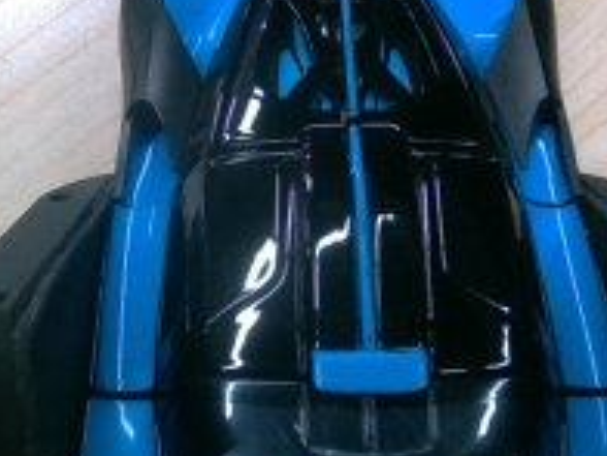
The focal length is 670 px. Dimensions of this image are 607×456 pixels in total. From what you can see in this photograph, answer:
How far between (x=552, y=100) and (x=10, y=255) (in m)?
0.069

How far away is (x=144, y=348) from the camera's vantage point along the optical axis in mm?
76

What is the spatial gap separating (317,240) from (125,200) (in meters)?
0.024

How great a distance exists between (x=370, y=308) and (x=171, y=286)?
0.076 ft

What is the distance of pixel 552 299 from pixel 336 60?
39 mm

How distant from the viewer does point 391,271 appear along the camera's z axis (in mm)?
77

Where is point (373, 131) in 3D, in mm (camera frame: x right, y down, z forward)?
(9, -12, 83)

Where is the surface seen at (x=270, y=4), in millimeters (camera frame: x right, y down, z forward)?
(-4, -30, 88)

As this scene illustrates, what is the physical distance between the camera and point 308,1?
0.287 feet

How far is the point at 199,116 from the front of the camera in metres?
0.085

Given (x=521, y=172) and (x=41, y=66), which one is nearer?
(x=521, y=172)

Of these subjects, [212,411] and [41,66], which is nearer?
[212,411]

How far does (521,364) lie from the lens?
0.076m

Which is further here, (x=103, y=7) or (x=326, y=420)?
(x=103, y=7)

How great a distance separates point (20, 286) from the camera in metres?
0.064

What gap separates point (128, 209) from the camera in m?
0.082

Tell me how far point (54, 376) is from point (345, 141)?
0.138 ft

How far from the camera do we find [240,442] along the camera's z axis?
0.241 feet

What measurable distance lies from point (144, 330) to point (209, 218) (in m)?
0.015

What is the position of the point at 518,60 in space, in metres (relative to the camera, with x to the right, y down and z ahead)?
(0.028, -0.022, 0.088)

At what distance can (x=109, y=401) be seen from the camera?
2.91 inches
